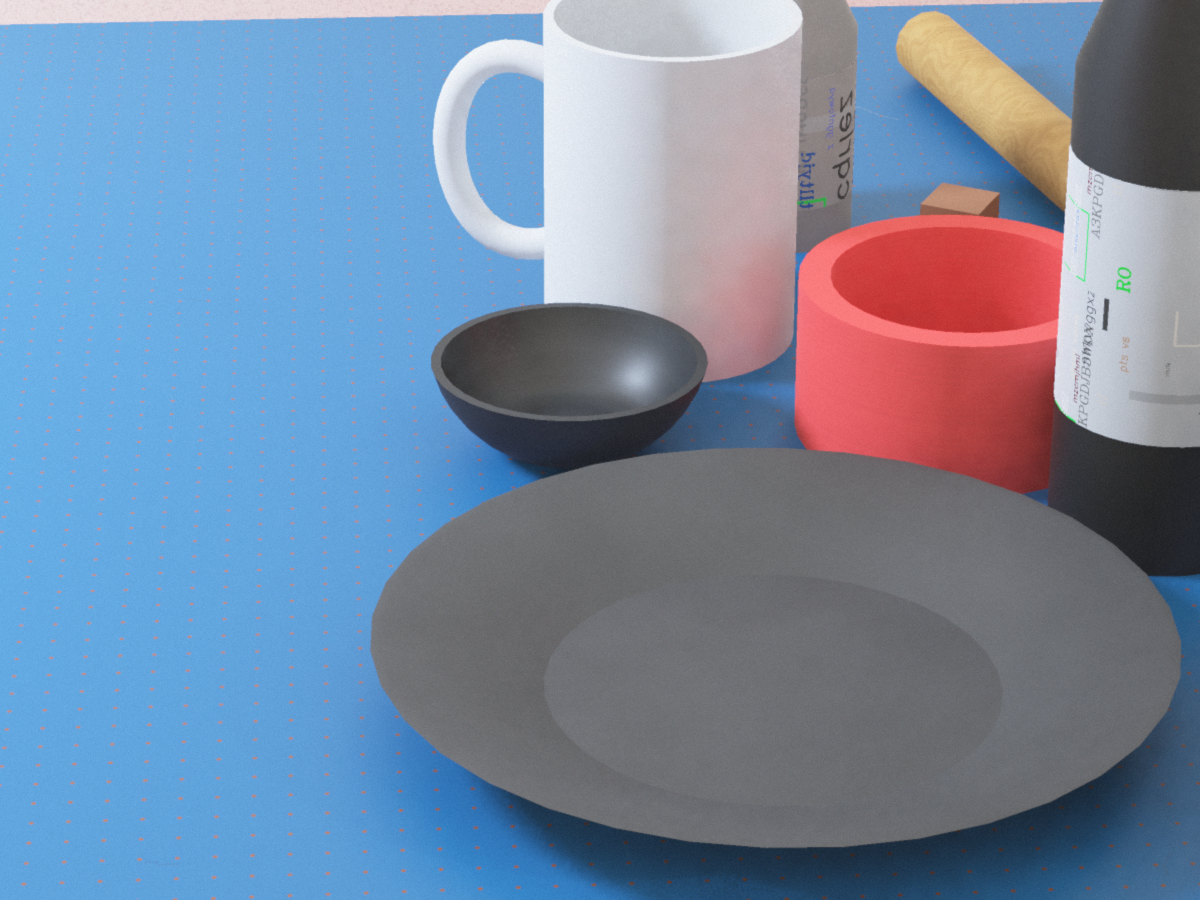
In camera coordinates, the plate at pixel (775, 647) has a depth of 100.1cm.
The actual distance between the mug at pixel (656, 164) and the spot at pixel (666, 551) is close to 13.9cm.
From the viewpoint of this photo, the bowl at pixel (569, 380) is 113.8cm away.
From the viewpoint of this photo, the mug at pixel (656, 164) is 112.1cm away.
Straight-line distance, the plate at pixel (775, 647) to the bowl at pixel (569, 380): 16.5cm.
